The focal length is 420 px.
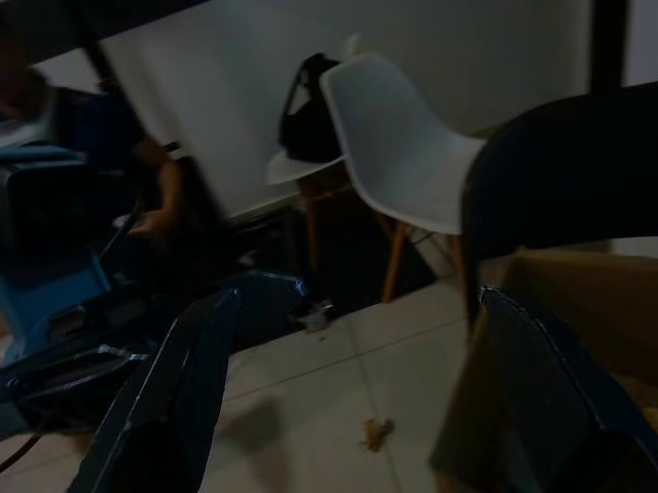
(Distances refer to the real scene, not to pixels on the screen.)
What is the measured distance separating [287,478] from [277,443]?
0.080 m

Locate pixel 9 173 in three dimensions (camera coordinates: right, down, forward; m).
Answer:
(-0.139, -0.030, 0.180)

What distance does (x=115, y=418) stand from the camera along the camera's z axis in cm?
6.8

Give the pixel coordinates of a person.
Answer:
[122, 185]

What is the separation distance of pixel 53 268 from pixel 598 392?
8.77 inches

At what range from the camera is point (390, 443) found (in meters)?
0.873

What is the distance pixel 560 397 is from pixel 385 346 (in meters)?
1.012

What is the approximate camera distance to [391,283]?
1121mm

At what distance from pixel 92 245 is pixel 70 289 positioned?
26 mm

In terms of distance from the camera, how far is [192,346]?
79mm

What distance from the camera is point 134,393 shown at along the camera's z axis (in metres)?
0.071

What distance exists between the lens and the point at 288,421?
96.0 cm

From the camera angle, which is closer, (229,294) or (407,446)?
(229,294)

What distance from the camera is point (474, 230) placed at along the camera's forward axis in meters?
0.508

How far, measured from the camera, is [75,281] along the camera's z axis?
204 mm

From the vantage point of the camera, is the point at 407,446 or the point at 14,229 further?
the point at 407,446

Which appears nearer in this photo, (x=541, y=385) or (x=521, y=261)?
(x=541, y=385)

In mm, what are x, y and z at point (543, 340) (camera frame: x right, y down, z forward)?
(42, 19, 80)
